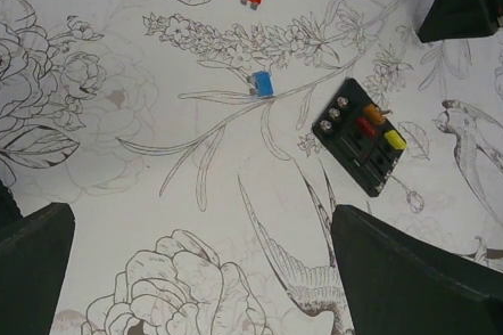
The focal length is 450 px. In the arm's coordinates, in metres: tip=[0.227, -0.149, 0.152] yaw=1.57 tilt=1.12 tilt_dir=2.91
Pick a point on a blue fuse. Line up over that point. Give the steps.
Blue fuse: at (260, 80)
Spot straight below the gripper: (94, 228)
Offset right in the image ≈ 0.123 m
Offset up in the image ≈ 0.117 m
Image right, in the arm's axes = (cos(yaw), sin(yaw)) = (cos(1.57), sin(1.57)) = (0.001, 1.000)
Image up, in the arm's axes = (-sin(yaw), cos(yaw)) = (-1.000, 0.001)
Move = offset right × image right + offset up × image up = 0.123 × (0.001, 1.000) + 0.117 × (-1.000, 0.001) = (-0.117, 0.123) m
Target = tip + move = (0.227, -0.149) + (-0.117, 0.123) = (0.110, -0.026) m
Distance to move = √((-0.117)² + 0.123²) = 0.170 m
Lined up already (within 0.02 m)? 0.170 ≥ 0.02, so no
